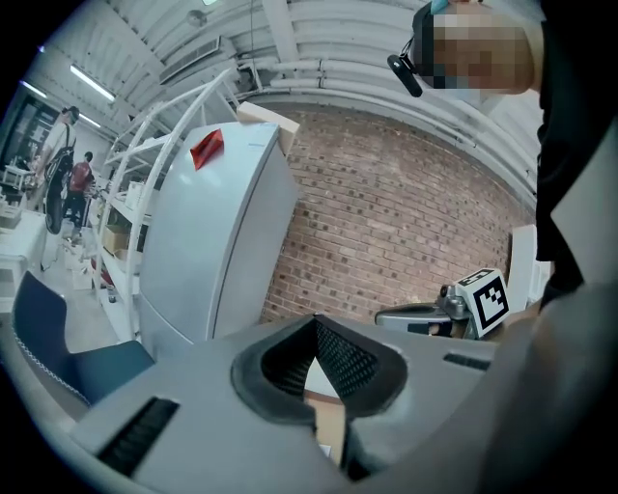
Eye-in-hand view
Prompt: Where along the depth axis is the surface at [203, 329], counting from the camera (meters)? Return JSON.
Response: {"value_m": 0.386}

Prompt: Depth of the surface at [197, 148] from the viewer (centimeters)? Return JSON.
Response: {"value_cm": 40.9}

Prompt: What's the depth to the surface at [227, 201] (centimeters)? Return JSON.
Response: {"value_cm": 40.9}

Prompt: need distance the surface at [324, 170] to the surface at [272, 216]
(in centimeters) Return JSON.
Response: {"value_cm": 61.1}

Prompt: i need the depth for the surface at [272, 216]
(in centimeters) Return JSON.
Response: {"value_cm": 67.0}

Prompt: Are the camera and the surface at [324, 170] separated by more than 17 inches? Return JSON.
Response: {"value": true}

